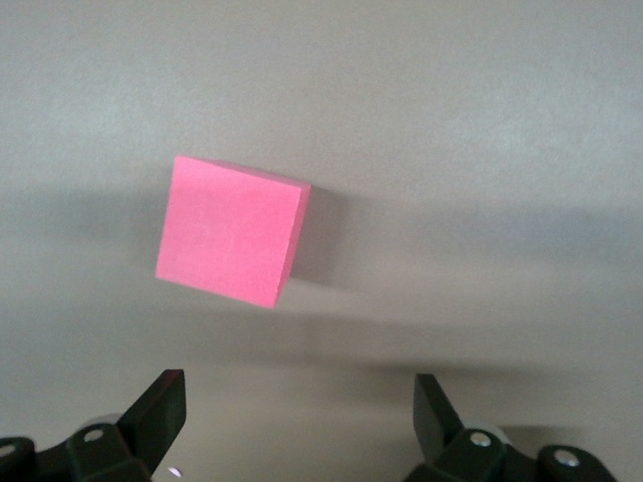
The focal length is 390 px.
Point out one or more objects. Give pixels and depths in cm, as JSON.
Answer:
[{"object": "red block", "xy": [234, 230], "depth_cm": 17.9}]

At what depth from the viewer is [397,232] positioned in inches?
9.23

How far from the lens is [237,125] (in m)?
0.23

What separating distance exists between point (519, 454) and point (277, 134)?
19.1 cm

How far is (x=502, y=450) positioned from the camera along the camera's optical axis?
100 mm

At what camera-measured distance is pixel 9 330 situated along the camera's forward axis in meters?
0.26

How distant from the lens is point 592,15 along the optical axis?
20.7cm

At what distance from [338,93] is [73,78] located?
0.16m

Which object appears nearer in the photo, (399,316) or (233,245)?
(233,245)

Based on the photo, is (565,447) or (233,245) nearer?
(565,447)

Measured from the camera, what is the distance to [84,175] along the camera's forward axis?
239 mm

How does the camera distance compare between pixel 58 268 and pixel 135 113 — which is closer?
pixel 135 113

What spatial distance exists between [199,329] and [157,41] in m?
0.18

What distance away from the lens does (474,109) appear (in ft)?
0.72

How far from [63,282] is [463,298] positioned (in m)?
0.26

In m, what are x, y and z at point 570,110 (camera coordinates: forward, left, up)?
(0.216, -0.138, 0.075)

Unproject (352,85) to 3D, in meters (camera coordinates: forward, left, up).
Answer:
(0.221, -0.016, 0.091)

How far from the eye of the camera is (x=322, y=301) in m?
0.24
